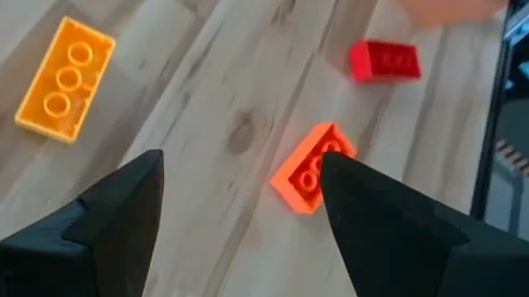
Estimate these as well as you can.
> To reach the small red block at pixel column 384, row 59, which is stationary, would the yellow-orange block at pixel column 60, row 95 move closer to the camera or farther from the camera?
farther
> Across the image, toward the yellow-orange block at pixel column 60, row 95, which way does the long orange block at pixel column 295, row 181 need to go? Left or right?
left
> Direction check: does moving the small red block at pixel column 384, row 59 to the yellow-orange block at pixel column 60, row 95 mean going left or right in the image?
left
